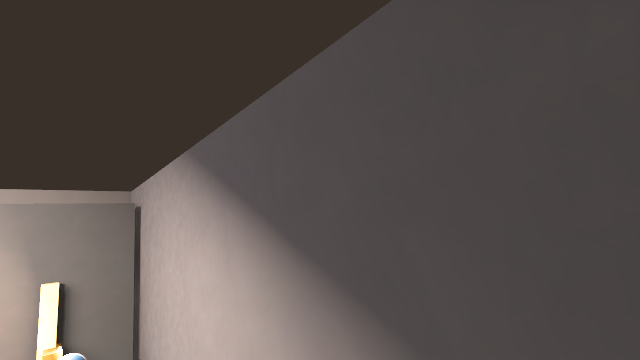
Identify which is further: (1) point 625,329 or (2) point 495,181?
(2) point 495,181

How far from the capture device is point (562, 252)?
20.40 inches

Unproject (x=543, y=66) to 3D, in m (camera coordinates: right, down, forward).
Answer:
(0.405, -0.205, 0.551)

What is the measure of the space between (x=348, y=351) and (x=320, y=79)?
2.739 ft

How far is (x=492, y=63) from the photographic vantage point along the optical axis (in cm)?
61.5

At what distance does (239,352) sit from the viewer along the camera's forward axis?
1.321m

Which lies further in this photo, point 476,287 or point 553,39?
point 476,287

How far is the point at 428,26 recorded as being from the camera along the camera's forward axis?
0.725m

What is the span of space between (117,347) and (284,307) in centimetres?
225.0

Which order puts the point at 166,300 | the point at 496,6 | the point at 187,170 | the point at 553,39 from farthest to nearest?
1. the point at 166,300
2. the point at 187,170
3. the point at 496,6
4. the point at 553,39

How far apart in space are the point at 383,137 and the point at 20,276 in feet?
9.258

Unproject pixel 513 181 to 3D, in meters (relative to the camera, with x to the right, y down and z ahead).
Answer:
(0.367, 0.003, 0.578)

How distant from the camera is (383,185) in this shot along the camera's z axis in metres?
0.799

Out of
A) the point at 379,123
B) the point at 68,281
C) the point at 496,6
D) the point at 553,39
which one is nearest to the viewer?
the point at 553,39

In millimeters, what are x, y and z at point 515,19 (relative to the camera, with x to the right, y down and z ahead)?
(378, -310, 588)

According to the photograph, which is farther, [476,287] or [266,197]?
[266,197]

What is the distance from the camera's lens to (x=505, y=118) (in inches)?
23.34

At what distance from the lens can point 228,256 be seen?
1442mm

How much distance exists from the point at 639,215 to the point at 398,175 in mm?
424

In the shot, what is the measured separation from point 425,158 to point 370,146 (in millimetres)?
170

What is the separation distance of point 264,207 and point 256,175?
0.149 m

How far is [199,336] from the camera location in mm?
1652

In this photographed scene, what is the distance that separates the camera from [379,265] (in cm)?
79.7
